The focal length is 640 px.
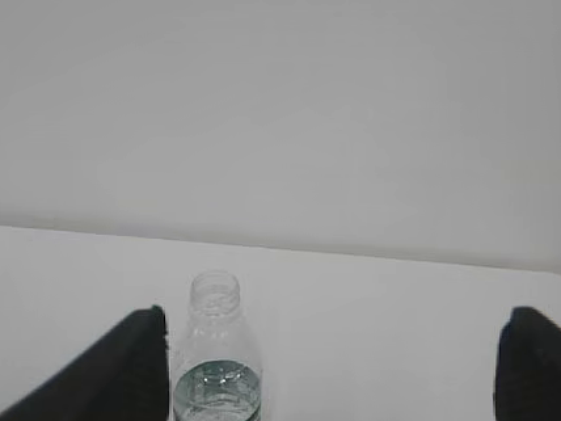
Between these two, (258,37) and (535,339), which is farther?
(258,37)

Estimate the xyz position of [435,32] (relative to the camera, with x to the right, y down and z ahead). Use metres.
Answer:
(0.136, -0.156, 0.553)

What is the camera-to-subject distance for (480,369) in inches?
22.07

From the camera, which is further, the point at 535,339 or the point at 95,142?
the point at 95,142

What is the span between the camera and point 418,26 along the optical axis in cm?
55.2

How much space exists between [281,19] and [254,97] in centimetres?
8.3

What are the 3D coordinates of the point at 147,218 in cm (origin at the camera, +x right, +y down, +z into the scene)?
(-14.5, 0.8, 72.3)

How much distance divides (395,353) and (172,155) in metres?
0.297

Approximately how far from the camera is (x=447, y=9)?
540 mm

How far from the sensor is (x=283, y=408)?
1.726 feet

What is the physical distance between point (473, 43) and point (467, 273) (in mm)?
248

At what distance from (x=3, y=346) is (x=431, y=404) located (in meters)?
0.364

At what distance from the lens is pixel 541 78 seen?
1.848 feet

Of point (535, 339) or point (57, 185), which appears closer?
point (535, 339)

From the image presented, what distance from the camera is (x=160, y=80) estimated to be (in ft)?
2.031

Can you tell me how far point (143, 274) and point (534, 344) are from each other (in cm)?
58.8

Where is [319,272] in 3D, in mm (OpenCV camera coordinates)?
(41, 64, 672)

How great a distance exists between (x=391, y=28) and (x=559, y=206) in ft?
0.848

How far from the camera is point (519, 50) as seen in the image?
55.1cm

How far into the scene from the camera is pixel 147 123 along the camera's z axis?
0.650 metres

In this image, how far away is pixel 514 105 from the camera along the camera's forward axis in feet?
1.912
